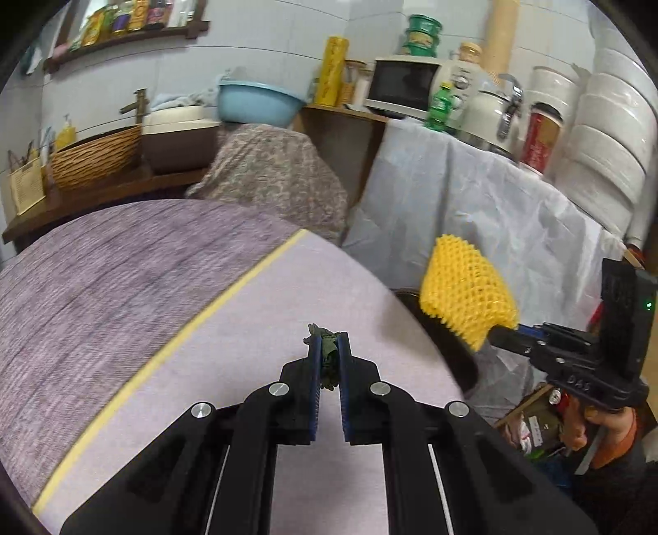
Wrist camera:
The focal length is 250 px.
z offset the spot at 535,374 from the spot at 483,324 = 22.6cm
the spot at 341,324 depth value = 26.4cm
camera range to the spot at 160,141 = 48.1cm
